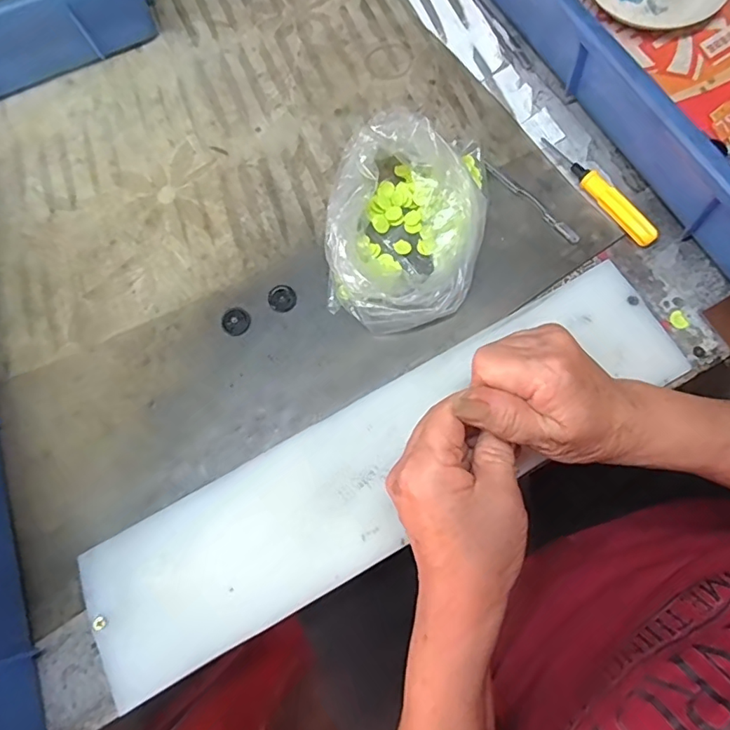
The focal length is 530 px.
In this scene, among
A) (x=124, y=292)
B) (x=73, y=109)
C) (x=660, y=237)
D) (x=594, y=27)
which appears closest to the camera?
(x=594, y=27)

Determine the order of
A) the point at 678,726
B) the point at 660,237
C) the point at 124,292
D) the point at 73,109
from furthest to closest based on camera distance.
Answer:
the point at 73,109 > the point at 124,292 > the point at 660,237 > the point at 678,726

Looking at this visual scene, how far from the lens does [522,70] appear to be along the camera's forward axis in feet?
1.394

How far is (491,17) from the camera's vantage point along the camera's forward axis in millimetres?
442

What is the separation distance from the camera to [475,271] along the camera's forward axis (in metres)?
0.378

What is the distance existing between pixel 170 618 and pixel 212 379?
147mm

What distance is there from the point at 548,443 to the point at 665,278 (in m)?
0.185

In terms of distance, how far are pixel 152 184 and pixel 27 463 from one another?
22.6 cm

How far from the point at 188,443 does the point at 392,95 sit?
0.319m

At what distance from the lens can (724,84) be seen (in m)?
0.389

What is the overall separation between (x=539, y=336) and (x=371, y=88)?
28.2cm

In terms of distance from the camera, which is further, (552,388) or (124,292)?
(124,292)

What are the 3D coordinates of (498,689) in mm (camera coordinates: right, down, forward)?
(80, 191, 322)

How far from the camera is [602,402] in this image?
0.883 feet

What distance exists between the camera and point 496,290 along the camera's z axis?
372mm

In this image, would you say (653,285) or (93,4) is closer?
(653,285)

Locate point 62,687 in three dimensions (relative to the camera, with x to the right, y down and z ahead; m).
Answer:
(-0.176, 0.188, 0.335)

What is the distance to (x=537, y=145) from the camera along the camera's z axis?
39.8 centimetres

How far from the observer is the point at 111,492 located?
360 millimetres

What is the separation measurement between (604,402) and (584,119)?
259 mm

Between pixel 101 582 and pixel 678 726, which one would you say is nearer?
pixel 678 726

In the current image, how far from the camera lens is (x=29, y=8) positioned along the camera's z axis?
0.398 meters

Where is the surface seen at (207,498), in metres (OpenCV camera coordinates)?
(-0.101, 0.085, 0.353)
